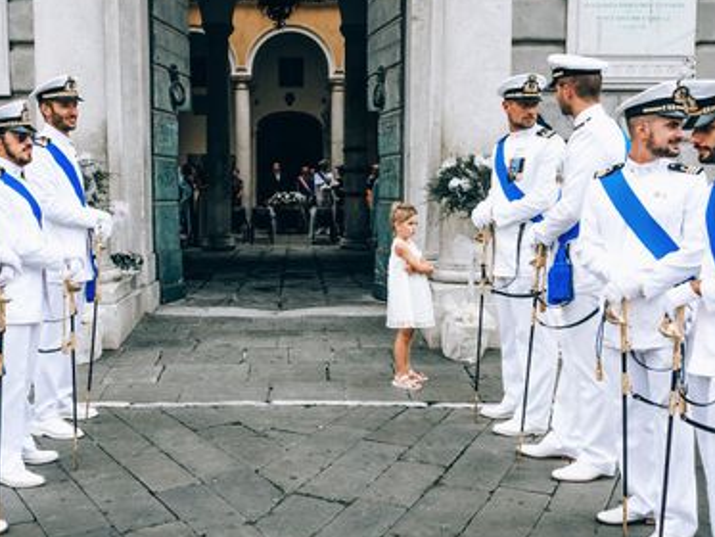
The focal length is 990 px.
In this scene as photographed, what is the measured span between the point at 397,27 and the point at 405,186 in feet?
5.11

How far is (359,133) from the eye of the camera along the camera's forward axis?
1575 centimetres

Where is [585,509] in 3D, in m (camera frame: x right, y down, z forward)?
(1.09, 1.15, 4.78)

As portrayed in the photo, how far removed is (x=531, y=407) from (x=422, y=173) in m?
3.42

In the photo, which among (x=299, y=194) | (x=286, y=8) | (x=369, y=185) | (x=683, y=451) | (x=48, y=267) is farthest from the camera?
(x=299, y=194)

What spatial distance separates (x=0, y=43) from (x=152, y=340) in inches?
118

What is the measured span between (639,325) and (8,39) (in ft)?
21.5

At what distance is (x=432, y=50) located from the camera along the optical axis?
864 centimetres

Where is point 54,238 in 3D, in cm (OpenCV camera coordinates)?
(-176, -17, 570)

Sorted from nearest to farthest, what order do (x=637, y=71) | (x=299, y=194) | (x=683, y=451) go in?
(x=683, y=451) < (x=637, y=71) < (x=299, y=194)

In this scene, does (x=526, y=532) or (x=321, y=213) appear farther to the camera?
(x=321, y=213)

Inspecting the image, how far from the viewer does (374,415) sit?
6.27 meters

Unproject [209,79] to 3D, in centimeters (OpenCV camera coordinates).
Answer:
(-237, -302, 1587)

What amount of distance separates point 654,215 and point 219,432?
286cm

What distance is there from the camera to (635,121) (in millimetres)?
4458

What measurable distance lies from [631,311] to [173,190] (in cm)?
647

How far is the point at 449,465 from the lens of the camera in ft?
17.6

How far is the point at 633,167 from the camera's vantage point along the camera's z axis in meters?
4.51

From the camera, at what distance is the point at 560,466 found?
541 centimetres

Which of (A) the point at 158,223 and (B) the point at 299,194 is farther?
(B) the point at 299,194

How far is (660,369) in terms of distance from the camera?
437 centimetres

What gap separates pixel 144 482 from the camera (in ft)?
16.5

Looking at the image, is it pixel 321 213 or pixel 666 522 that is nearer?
pixel 666 522
